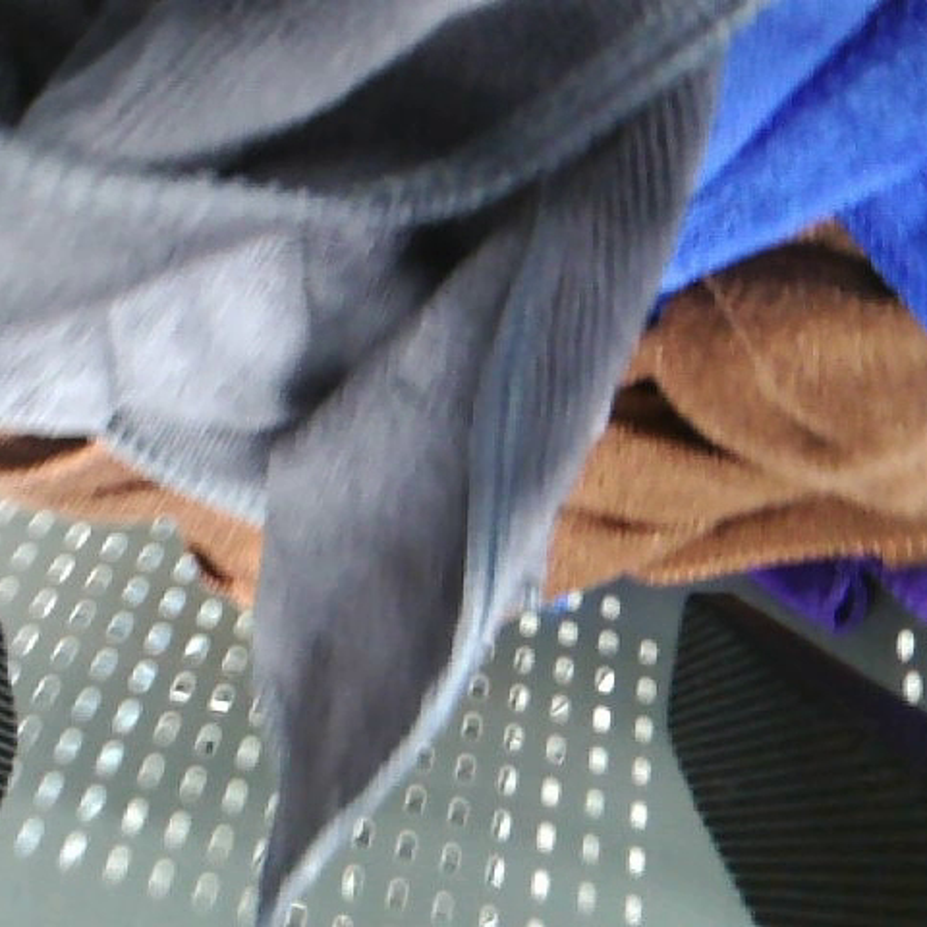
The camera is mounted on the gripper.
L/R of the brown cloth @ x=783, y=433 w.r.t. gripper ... right
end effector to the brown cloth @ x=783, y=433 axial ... 6.3 cm
